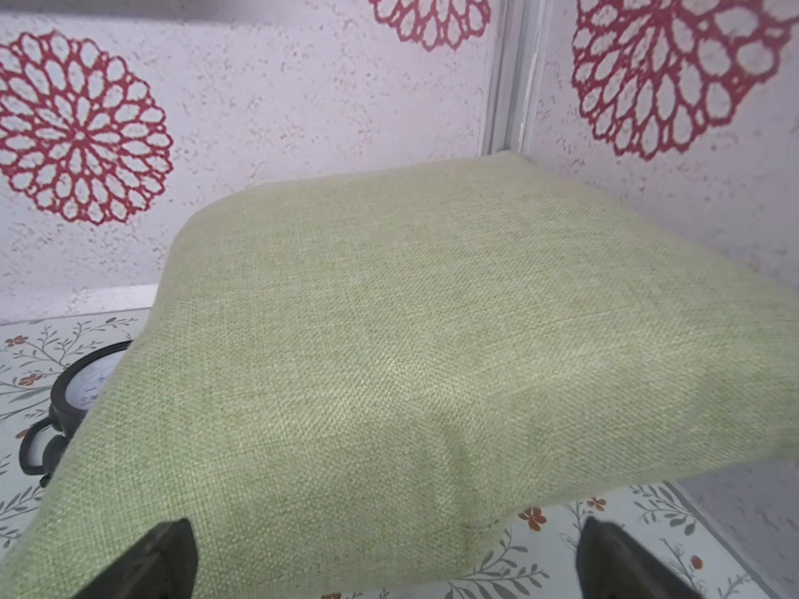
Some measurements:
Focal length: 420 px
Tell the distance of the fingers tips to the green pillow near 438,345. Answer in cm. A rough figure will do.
11 cm

